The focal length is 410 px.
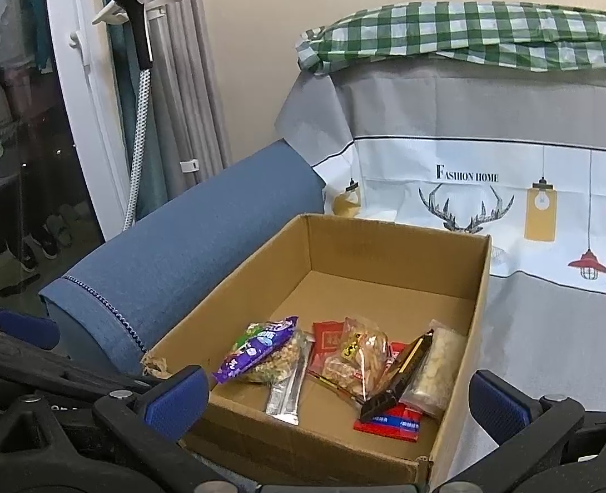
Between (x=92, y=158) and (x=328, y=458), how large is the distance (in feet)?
3.851

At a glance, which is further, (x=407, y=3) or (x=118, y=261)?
(x=407, y=3)

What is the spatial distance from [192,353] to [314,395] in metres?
0.143

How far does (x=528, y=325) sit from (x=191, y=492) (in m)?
0.564

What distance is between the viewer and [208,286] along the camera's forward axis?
530 millimetres

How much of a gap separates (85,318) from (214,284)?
0.181 meters

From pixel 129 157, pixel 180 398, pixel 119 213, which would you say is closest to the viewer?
pixel 180 398

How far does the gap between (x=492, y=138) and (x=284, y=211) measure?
42.3 centimetres

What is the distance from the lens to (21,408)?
76 millimetres

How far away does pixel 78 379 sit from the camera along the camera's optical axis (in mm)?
130

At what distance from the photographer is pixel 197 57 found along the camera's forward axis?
1.106 metres

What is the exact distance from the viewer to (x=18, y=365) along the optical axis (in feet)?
0.372

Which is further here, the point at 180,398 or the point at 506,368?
the point at 506,368

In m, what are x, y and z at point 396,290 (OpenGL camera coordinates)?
(0.135, -0.063, -0.591)

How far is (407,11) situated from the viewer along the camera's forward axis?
0.753 meters

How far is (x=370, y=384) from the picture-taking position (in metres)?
0.412

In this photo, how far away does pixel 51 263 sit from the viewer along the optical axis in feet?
6.769

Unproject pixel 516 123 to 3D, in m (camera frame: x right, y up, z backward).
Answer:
(0.401, 0.242, -0.697)

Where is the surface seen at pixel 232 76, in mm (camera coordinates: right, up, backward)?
(-219, 509, -1167)

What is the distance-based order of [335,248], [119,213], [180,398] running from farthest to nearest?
[119,213] > [335,248] > [180,398]

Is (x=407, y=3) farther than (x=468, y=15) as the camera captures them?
Yes

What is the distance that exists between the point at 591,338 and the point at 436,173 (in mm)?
444

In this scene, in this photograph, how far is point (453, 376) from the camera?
39.1cm
